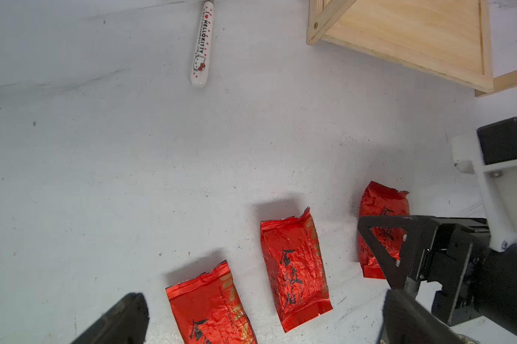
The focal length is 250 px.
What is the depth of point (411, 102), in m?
0.343
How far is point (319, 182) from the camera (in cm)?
28.2
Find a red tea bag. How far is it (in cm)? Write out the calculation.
Location: (212, 319)
Edges: (183, 340), (248, 319)
Size in pixels = sqrt((248 - 183)^2 + (340 - 319)^2) = 68 px
True size ≈ 5.5 cm
Depth = focal length * true size / size in pixels = 250 * 5.5 / 68 = 20.2 cm
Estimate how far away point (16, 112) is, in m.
0.196
